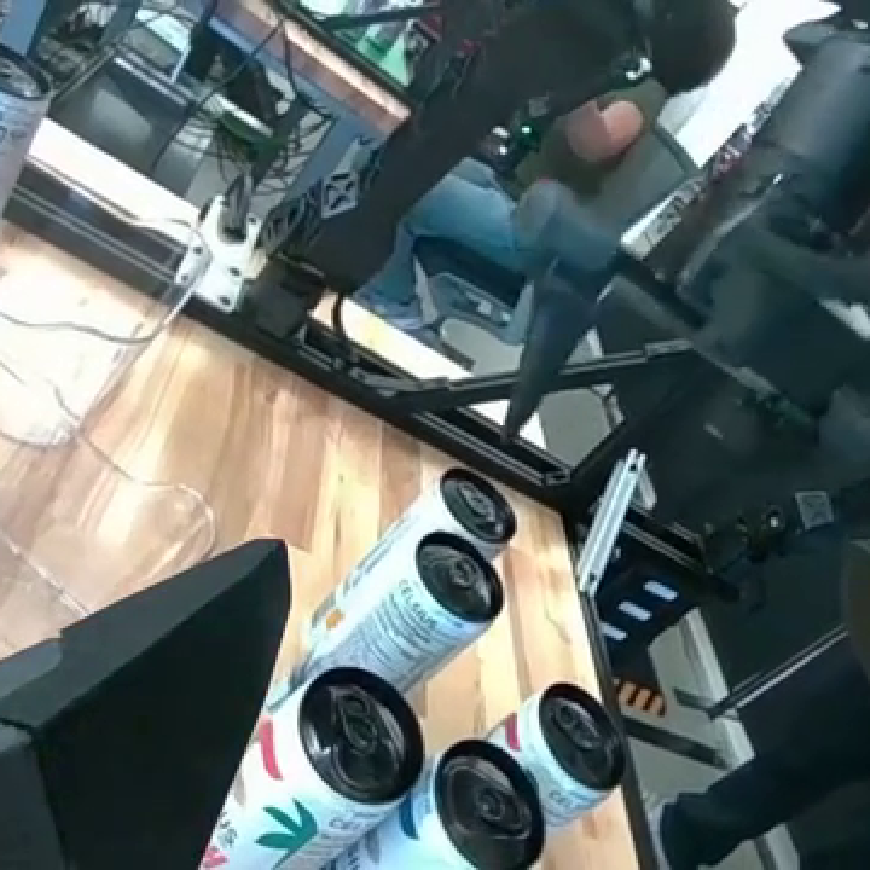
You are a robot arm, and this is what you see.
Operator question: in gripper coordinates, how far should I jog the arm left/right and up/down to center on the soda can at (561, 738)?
To line the gripper up with the soda can at (561, 738) in its own frame, it should move 1.6 centimeters right and 19.9 centimeters down.
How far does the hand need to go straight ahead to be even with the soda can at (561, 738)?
The remaining forward travel before the fingers are even with the soda can at (561, 738) is 19.8 centimeters.
